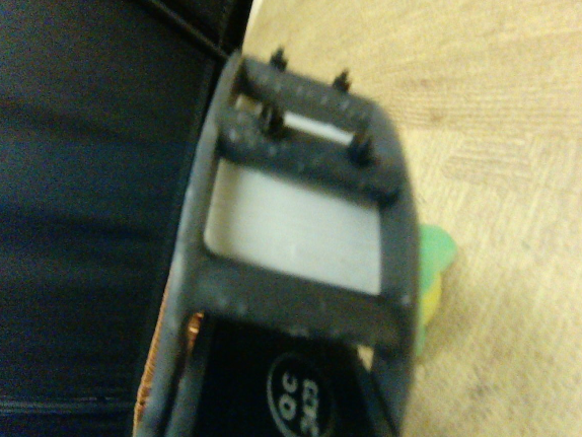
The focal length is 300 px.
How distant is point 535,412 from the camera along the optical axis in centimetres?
9.4

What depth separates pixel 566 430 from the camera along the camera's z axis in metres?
0.087

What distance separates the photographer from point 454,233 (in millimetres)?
129

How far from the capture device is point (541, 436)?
9.1 centimetres

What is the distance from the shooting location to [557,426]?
0.089 meters

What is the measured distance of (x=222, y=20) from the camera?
1.981 feet

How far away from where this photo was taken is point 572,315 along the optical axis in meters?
0.093
